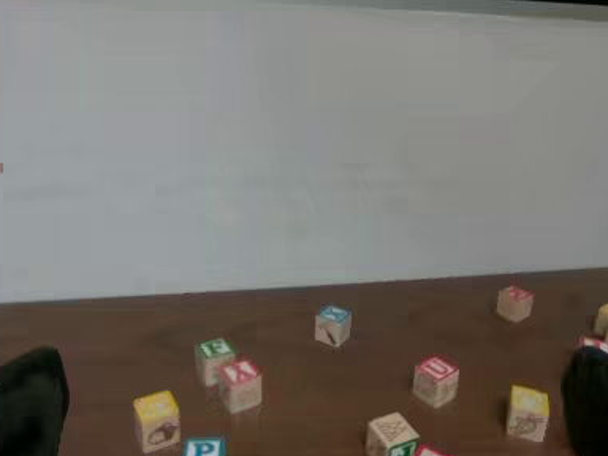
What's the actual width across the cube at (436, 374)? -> 0.041 metres
